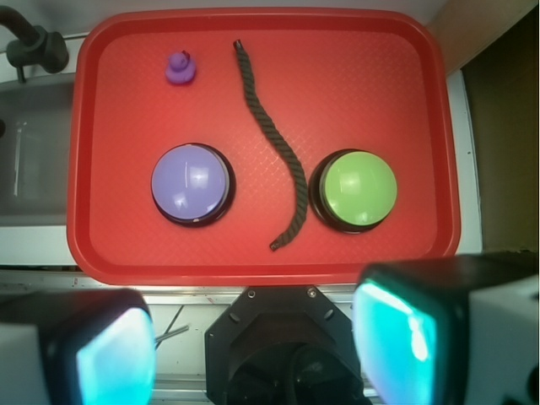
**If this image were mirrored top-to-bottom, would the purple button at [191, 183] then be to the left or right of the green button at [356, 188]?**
left

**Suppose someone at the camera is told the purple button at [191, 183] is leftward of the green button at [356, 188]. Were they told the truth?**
yes

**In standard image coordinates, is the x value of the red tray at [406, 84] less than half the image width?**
no

